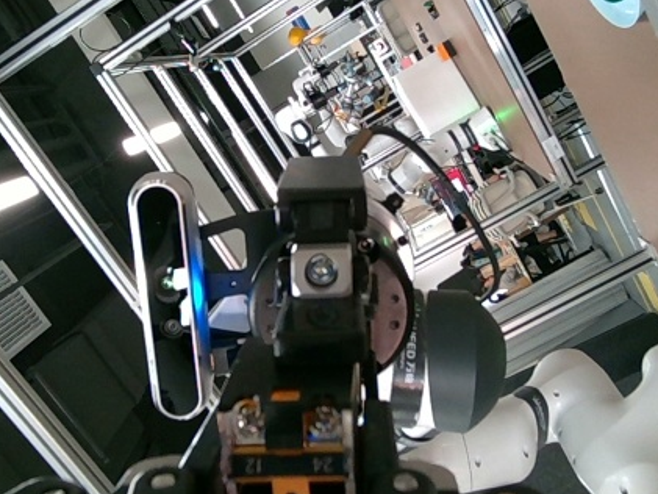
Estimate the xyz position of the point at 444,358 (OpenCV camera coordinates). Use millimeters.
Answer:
(74, 71, 387)

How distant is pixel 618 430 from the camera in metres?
0.756

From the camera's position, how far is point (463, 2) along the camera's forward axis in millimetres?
1951

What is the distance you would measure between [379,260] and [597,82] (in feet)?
3.543

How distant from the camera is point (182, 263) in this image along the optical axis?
0.255 m

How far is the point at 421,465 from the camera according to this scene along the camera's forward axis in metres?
0.153

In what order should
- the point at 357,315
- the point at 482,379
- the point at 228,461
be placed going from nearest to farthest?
the point at 228,461, the point at 357,315, the point at 482,379

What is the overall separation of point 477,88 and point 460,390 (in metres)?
2.437

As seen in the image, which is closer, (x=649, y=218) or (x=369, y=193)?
(x=369, y=193)

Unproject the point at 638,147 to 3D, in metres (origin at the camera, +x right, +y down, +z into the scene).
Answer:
(0.598, -0.192, 1.139)

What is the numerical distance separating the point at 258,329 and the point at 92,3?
130.9 cm

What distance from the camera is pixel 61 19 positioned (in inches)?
52.05

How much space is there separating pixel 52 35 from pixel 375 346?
134.7 centimetres

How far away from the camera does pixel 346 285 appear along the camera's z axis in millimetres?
157

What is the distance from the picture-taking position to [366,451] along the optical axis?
5.21 inches

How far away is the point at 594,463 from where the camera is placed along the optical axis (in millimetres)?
749

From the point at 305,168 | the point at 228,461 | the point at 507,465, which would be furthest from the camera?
the point at 507,465

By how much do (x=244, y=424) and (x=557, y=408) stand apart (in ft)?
2.701

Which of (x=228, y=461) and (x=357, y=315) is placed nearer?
(x=228, y=461)

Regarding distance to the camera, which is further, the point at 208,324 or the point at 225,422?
the point at 208,324

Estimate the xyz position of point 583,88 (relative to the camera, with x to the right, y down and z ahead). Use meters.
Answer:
(0.541, -0.336, 1.248)

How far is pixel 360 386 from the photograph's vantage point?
147 millimetres

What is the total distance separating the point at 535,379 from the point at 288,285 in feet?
2.736
